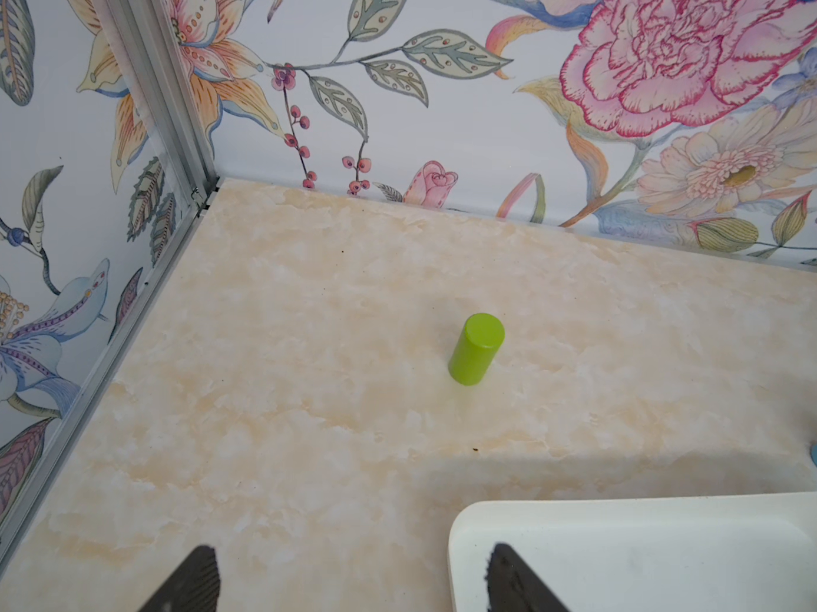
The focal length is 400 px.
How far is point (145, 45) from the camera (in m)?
0.359
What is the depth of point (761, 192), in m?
0.376
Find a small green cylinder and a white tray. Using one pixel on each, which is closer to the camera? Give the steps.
Small green cylinder: pixel (483, 332), depth ≈ 28.6 cm
White tray: pixel (719, 589), depth ≈ 25.7 cm
Depths: 25.7 < 28.6
Closer to the camera: white tray
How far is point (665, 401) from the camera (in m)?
0.324
